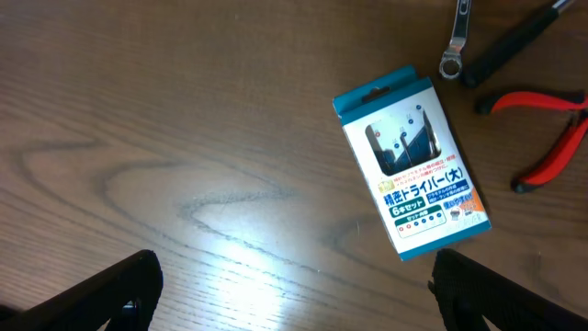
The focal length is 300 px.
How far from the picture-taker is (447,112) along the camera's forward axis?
25.4 cm

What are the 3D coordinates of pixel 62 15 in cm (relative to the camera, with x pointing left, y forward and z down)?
(22.5, 29.0, -14.6)

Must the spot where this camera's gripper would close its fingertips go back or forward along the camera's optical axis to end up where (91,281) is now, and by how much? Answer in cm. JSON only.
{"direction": "back", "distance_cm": 2.7}

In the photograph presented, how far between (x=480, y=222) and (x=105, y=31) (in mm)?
378

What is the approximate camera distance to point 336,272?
0.275 meters

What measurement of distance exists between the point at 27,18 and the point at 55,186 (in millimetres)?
169

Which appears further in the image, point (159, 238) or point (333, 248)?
point (159, 238)

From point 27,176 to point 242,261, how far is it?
0.798 ft

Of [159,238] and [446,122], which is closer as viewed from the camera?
[446,122]

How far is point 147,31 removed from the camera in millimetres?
281

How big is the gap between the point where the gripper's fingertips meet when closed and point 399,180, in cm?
17.1

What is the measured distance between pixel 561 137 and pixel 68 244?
0.472 metres

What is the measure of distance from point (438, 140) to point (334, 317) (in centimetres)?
18.5

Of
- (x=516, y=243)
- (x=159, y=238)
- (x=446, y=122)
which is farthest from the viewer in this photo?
(x=159, y=238)

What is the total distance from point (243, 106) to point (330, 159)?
9.4 cm

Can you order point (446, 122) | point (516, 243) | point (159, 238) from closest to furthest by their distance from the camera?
1. point (446, 122)
2. point (516, 243)
3. point (159, 238)

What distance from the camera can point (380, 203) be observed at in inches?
9.60

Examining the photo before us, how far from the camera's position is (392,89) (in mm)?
256

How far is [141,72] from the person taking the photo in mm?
285

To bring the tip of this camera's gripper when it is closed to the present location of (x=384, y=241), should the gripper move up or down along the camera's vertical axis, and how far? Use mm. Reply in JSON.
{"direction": "down", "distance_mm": 35}

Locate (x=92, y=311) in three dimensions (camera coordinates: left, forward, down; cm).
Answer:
(4.3, 6.3, 3.1)

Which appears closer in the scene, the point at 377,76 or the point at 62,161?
the point at 377,76

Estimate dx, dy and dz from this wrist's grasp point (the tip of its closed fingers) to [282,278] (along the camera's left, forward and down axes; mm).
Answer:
(8, 187, 73)

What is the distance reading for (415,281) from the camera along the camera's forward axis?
267 mm

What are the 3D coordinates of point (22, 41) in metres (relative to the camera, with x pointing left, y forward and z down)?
(0.270, 0.297, -0.123)

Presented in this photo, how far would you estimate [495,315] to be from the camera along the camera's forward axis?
6.8cm

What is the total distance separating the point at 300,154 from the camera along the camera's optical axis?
10.70 inches
